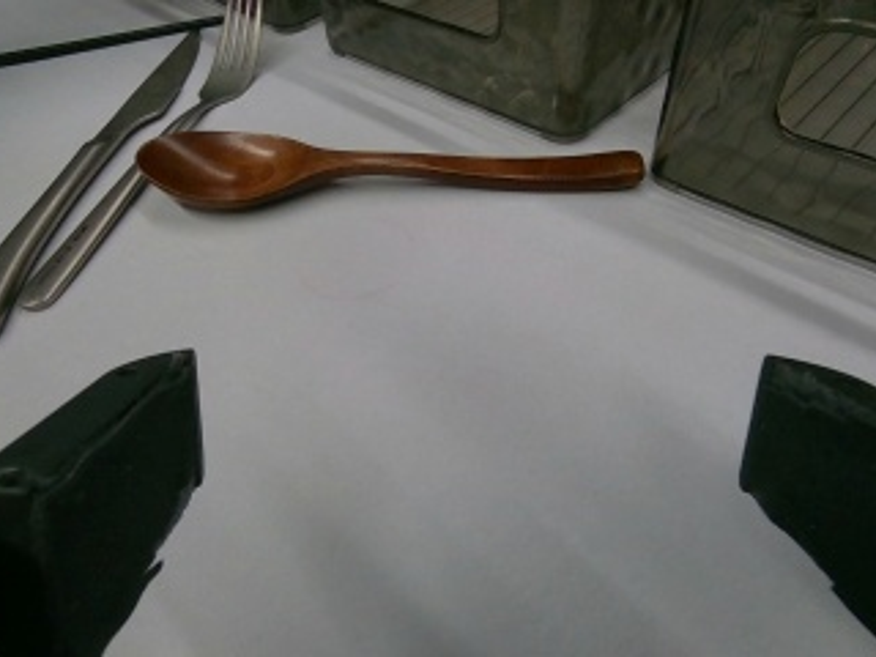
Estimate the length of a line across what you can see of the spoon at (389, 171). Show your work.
Real size: about 17.6 cm
Endpoints: (143, 171), (641, 171)
Size in the image = 641 - 143 = 498 px
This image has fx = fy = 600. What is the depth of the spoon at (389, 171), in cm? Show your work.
Distance from the camera = focal length * real size / size in the image = 600 * 17.6 / 498 = 21.2 cm
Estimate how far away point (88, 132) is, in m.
0.27
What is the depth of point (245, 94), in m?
0.28
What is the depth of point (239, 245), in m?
0.21
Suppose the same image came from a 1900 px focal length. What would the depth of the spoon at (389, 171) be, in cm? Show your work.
Distance from the camera = focal length * real size / size in the image = 1900 * 17.6 / 498 = 67.1 cm
